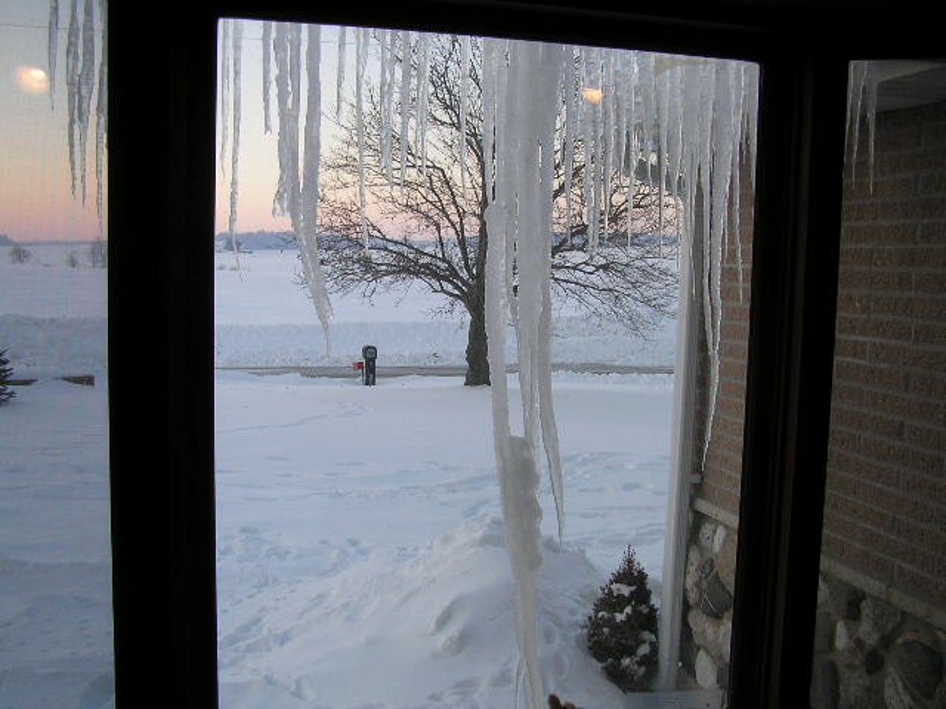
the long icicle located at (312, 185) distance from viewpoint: 2.85 m
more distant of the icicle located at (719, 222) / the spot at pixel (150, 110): the icicle located at (719, 222)
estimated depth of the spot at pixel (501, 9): 2.63 m
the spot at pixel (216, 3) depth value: 2.51 m
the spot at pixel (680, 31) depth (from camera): 2.74 m
